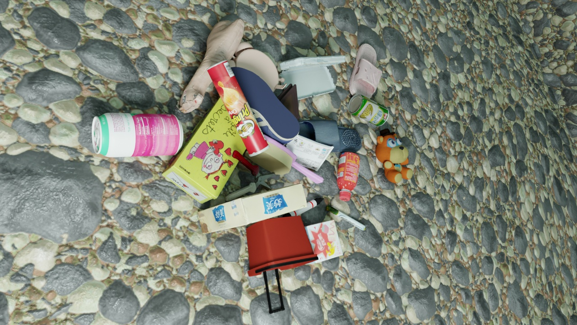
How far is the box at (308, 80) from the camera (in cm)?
119.7
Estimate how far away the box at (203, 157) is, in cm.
94.9
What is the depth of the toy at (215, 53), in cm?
100.1
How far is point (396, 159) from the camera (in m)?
1.264
